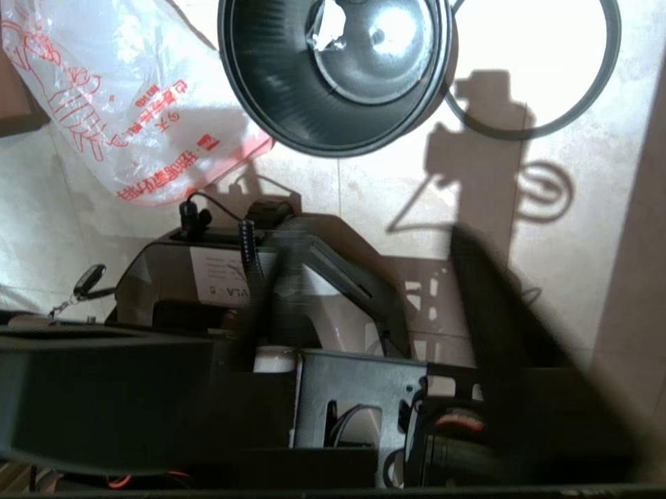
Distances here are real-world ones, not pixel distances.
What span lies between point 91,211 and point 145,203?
0.625ft

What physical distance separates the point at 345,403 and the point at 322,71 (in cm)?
52.2

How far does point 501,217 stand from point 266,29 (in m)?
0.480

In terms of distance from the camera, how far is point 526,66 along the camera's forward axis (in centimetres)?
66.1

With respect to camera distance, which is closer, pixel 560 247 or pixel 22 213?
pixel 560 247

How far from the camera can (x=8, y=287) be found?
1.160 metres

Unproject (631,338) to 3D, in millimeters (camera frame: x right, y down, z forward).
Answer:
(536, 160, 785)

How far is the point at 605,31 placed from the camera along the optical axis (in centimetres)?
61.7

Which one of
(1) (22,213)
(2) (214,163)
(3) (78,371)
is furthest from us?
(1) (22,213)

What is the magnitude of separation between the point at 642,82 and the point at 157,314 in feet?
2.670

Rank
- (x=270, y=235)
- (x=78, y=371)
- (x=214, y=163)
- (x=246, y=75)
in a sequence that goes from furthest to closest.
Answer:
(x=214, y=163) > (x=270, y=235) > (x=246, y=75) > (x=78, y=371)

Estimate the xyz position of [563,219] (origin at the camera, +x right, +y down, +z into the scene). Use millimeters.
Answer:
(386, -51, 737)

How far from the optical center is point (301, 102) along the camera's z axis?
61.7 centimetres

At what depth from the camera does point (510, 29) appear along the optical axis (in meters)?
0.647

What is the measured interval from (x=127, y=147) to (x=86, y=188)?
22.3cm

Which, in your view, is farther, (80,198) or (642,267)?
(80,198)

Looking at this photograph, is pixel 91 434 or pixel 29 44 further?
pixel 29 44

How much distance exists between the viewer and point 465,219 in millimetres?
777

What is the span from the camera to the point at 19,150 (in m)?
0.974

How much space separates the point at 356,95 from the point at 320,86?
2.60 inches

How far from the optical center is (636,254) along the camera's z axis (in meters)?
0.727

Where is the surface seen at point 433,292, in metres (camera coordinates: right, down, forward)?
(0.193, 0.082, 0.855)

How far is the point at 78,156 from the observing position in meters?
0.940
